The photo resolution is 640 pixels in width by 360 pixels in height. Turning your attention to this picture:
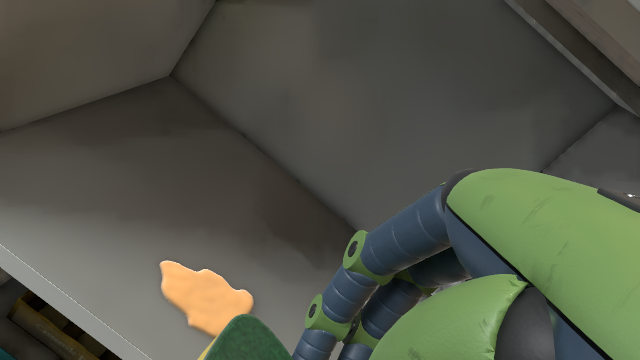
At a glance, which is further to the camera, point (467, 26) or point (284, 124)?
point (284, 124)

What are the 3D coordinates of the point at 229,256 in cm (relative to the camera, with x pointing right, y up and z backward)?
(-8.5, -7.2, -44.9)

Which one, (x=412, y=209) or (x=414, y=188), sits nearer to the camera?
(x=412, y=209)

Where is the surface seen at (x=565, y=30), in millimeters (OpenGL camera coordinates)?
(234, 142, -457)

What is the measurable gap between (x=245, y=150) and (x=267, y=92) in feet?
0.260

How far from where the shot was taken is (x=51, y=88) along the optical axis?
39.9 cm

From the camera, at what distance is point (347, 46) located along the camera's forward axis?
1.880 ft

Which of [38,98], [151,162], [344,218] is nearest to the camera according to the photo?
[38,98]

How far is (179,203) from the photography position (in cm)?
45.8

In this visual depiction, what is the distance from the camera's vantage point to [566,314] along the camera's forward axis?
6.8 cm

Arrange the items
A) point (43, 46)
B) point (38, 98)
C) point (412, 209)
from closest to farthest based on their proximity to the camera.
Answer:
point (412, 209) < point (43, 46) < point (38, 98)

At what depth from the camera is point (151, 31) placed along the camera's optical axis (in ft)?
1.599

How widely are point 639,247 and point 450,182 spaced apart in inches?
2.60

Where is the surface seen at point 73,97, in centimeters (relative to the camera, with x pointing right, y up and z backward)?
(-22.8, 7.6, -44.4)

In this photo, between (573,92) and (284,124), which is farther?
(284,124)

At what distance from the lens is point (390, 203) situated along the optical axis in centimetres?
63.5

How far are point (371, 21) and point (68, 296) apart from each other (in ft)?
1.379

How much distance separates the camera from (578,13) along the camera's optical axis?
386 mm

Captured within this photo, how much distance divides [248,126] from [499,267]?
569 mm

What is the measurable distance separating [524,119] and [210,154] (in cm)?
36.9

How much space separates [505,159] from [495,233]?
0.529m

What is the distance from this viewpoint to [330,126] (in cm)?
61.3

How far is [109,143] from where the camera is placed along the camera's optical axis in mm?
455
